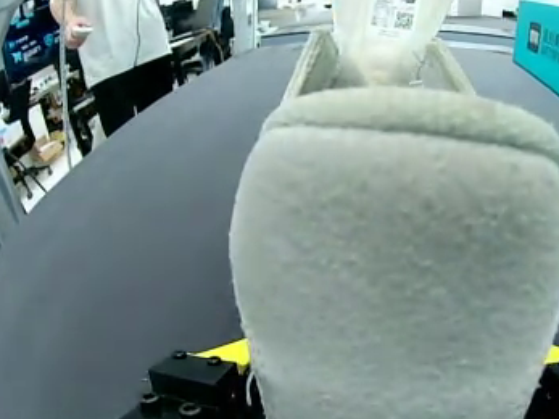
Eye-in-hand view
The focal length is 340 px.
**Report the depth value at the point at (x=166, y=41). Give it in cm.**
116.7 centimeters.

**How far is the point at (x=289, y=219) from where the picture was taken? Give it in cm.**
5.4 centimeters.

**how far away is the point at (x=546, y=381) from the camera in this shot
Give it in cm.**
5.5 centimeters.

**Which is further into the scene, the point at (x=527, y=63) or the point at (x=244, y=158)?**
The point at (x=527, y=63).

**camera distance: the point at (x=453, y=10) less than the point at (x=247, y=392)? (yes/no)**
No.

